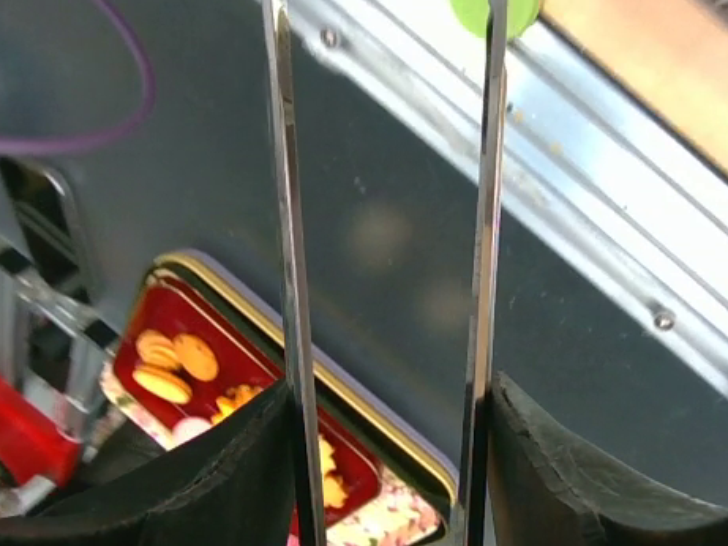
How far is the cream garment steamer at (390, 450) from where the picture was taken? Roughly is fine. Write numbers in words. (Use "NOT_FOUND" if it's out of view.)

NOT_FOUND

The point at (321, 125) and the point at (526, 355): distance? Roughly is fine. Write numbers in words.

nineteen centimetres

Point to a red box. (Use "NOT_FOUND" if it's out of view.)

(223, 382)

